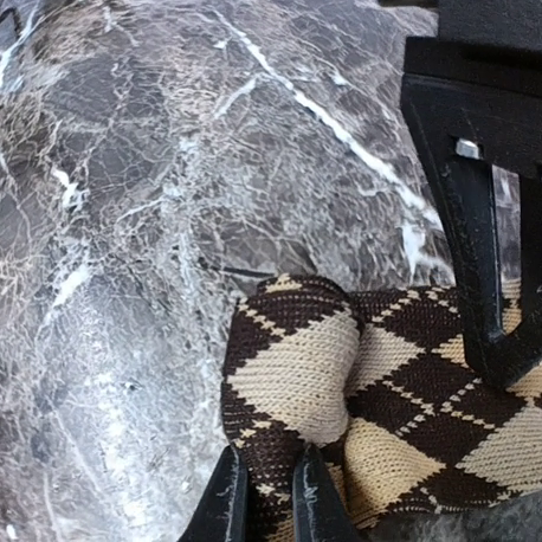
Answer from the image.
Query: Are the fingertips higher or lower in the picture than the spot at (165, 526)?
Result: higher
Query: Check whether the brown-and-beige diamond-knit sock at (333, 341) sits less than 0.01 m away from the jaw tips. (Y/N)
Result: N
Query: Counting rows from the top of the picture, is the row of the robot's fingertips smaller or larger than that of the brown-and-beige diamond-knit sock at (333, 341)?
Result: larger
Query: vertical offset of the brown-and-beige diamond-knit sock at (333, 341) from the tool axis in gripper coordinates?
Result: up 0.031 m
